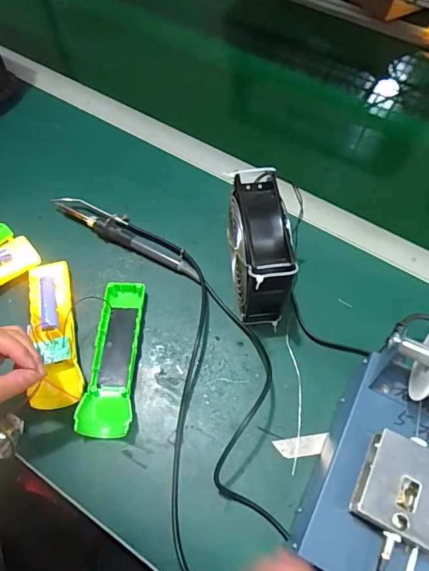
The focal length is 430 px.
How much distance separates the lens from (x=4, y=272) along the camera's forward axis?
1.583 feet

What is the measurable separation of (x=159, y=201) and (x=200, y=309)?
157 millimetres

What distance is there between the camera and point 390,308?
1.601 ft

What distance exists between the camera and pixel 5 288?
0.485 m

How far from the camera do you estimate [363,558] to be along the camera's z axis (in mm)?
312

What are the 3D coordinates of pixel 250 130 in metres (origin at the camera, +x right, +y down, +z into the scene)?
(0.082, -0.351, 0.979)

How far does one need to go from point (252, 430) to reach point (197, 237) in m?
0.233

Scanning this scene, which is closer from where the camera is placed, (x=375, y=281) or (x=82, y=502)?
(x=82, y=502)

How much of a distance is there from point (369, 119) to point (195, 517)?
0.722 m

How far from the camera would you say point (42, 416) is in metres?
0.426

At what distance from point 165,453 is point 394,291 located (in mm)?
308

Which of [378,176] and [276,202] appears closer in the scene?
[276,202]

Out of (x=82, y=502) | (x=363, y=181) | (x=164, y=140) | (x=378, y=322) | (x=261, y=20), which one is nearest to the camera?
(x=82, y=502)

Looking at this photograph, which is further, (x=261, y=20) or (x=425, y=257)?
(x=261, y=20)

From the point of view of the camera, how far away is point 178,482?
40.3cm

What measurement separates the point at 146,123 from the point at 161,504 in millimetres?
482

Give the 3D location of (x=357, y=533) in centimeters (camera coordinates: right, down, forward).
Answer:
(10.6, 18.4, 32.1)

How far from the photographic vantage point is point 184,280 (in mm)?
500

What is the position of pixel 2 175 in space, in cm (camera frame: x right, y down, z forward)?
(-28.0, -14.5, 57.0)

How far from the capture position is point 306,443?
0.419 meters

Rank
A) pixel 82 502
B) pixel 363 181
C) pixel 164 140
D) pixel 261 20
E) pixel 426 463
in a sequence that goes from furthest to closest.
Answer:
pixel 363 181, pixel 261 20, pixel 164 140, pixel 82 502, pixel 426 463

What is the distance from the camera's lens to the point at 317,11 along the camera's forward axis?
0.769 m

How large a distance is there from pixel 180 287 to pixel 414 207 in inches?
25.08
